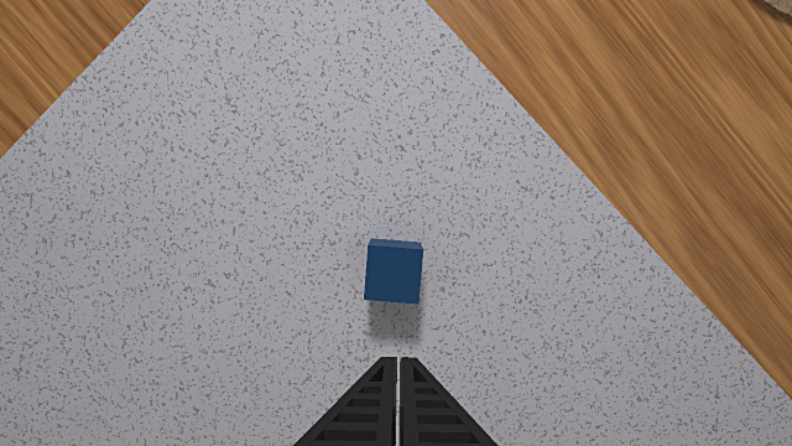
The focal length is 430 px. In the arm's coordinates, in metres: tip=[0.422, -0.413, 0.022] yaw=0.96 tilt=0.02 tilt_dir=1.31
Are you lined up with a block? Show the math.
Block: pixel (394, 270)
Going straight down, the gripper lands at: (397, 296)
Gap right in the image ≈ -0.001 m
Gap up in the image ≈ 0.012 m
Image right, in the arm's axes = (cos(yaw), sin(yaw)) = (cos(0.96), sin(0.96)) = (0.574, 0.819)
Image up, in the arm's axes = (-sin(yaw), cos(yaw)) = (-0.819, 0.574)
Move = gap right × image right + gap up × image up = -0.001 × (0.574, 0.819) + 0.012 × (-0.819, 0.574) = (-0.010, 0.006) m
Goal = tip + move = (0.422, -0.413) + (-0.010, 0.006) = (0.412, -0.407) m
Distance to move = √((-0.010)² + 0.006²) = 0.012 m
Lined up (within 0.02 m)? 0.012 < 0.02, so yes
